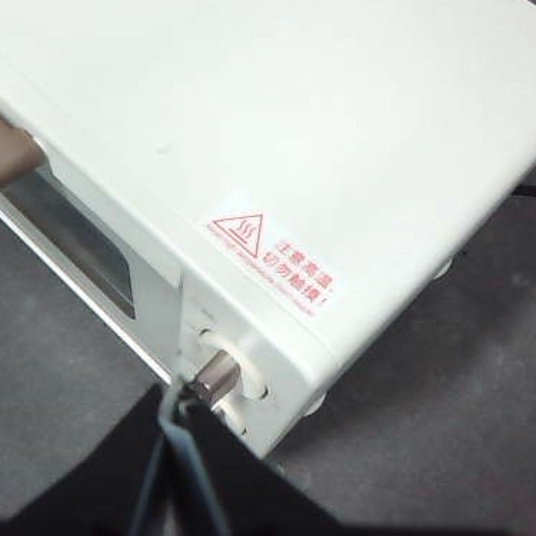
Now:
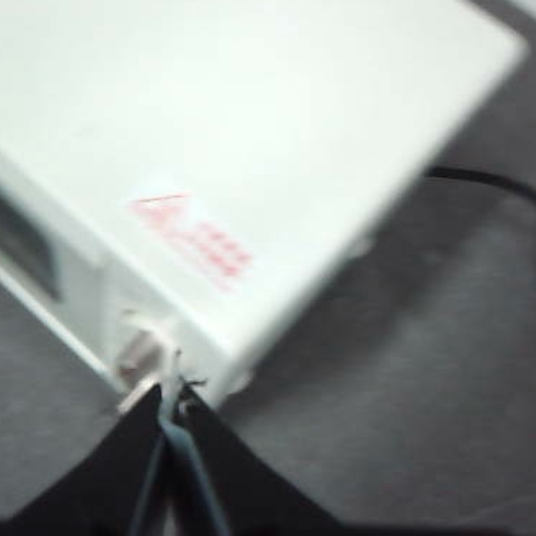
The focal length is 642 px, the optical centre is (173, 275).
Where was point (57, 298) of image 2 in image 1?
[129, 312]
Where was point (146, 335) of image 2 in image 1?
[222, 355]
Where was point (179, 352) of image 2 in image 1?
[254, 373]
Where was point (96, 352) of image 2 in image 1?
[165, 367]
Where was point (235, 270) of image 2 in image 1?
[315, 292]
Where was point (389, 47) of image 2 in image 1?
[481, 61]
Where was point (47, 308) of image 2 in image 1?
[118, 321]
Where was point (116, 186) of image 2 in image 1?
[195, 205]
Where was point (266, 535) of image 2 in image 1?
on the gripper
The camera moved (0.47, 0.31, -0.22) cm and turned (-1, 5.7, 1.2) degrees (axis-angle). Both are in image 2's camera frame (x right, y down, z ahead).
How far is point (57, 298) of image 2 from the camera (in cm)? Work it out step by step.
In image 1: (129, 312)
Lens distortion: small
With the camera's turn undone = (129, 312) rotated by (1, -5.7, -1.2) degrees = (65, 303)
Disparity in x = 65 - 57 = 8 px, too small to triangulate
Depth by eye ≈ 33.7 cm
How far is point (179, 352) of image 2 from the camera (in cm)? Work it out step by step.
In image 1: (254, 373)
Lens distortion: small
With the camera's turn undone = (254, 373) rotated by (1, -5.7, -1.2) degrees = (191, 360)
Disparity in x = 191 - 179 = 12 px
Pixels from centre = 191 - 173 = 18 px
Depth = (focal length * move right - pixels from centre * move ahead) / disparity = (642 * 0.47 - 18 * (-0.22)) / 12 = (301.74 - (-3.96)) / 12 = 305.7 / 12 = 25.5 cm
